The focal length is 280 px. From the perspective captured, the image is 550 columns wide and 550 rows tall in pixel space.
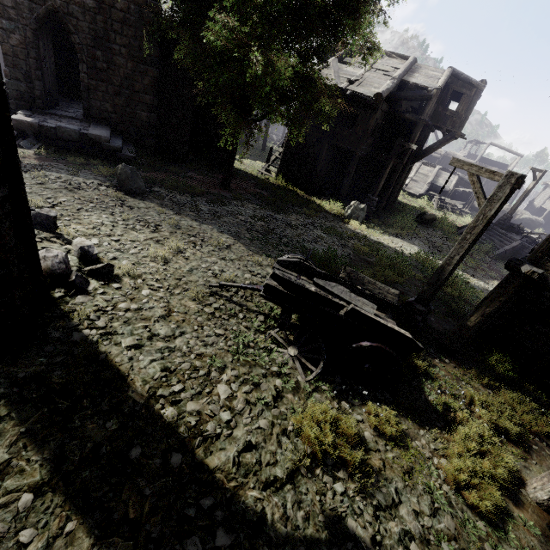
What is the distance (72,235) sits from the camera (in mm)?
6188

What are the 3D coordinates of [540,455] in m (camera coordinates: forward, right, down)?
(5.23, 5.04, 3.44)

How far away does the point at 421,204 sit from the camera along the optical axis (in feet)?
98.0

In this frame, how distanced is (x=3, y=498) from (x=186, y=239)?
6.42 metres

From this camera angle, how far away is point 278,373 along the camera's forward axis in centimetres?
471

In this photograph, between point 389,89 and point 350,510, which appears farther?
point 389,89

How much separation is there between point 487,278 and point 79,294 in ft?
64.6

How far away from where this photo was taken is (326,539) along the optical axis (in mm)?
2918

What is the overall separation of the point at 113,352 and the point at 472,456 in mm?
6010

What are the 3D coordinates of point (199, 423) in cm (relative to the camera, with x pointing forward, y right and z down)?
(353, -97, 190)

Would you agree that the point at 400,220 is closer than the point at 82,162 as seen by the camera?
No

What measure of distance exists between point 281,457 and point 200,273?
438cm

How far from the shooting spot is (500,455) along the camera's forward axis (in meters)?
4.63

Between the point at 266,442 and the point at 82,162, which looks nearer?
the point at 266,442

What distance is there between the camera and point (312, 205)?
53.8ft

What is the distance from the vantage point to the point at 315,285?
627 cm

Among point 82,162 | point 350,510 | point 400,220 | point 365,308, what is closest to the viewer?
point 350,510

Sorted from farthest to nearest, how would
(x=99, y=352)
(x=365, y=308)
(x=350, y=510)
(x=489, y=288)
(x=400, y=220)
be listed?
(x=400, y=220) → (x=489, y=288) → (x=365, y=308) → (x=99, y=352) → (x=350, y=510)

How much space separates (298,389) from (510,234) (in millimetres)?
25970

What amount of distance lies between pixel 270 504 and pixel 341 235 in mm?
12097

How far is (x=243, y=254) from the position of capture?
840cm

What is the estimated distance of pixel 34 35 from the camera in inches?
459

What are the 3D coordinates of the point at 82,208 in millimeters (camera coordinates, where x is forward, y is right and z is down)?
(7762, -5421, -1880)
